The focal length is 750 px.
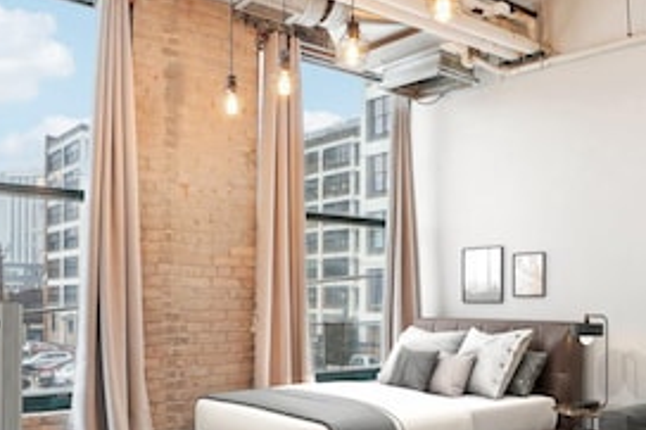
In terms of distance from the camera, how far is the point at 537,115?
573 centimetres

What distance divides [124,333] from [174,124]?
4.81ft

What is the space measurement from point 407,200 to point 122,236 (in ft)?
8.33

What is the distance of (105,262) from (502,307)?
3008 mm

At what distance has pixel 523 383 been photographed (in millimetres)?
4915

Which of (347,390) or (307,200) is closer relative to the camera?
(347,390)

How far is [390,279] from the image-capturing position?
6.28m

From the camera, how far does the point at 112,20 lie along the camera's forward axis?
4.99 metres

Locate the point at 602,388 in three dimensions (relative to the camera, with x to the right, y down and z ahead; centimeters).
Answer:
(197, 122, 504)

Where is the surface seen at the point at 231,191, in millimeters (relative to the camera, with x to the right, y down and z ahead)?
(-641, -152, 5510)

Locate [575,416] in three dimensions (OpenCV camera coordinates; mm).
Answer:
(1701, 1354, 4791)

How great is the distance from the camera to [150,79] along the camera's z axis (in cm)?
521

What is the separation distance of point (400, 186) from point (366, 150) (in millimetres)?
460

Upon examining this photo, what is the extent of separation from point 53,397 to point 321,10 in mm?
3008

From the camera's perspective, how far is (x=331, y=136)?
6.47m

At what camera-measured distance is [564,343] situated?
5034 millimetres

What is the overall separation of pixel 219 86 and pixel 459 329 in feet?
8.27

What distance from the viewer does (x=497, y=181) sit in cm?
598

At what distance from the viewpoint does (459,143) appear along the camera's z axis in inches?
249

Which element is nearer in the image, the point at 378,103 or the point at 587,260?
the point at 587,260

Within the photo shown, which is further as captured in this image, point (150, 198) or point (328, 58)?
point (328, 58)
